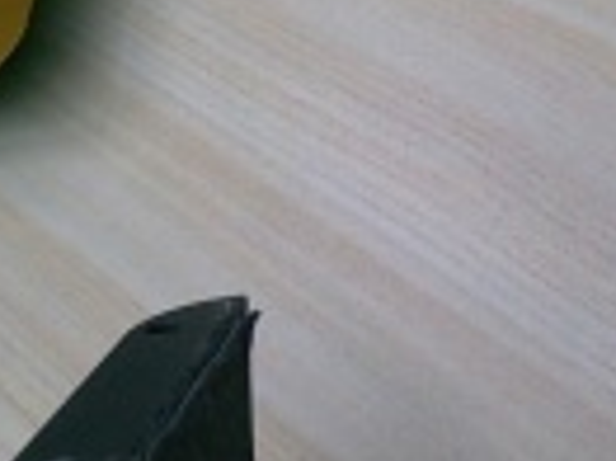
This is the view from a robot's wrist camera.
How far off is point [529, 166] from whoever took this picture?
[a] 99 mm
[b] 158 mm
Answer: b
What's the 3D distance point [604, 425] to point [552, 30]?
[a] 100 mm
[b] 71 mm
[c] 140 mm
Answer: b
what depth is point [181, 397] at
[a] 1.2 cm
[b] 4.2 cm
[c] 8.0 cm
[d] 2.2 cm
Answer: c
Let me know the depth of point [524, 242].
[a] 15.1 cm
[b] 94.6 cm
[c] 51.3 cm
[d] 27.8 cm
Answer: a
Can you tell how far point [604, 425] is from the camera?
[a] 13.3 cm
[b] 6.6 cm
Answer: a
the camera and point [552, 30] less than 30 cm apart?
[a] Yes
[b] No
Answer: a
